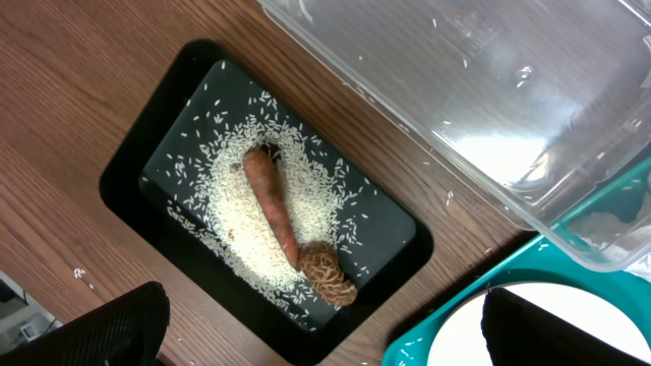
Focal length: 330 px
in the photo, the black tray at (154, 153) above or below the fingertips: above
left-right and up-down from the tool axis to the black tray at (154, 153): 0.17 metres left and 0.05 metres down
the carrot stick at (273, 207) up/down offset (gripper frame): 0.08 metres down
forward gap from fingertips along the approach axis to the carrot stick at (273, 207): 0.19 metres
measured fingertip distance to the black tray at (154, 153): 0.30 metres
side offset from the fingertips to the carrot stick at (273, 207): 0.05 metres left
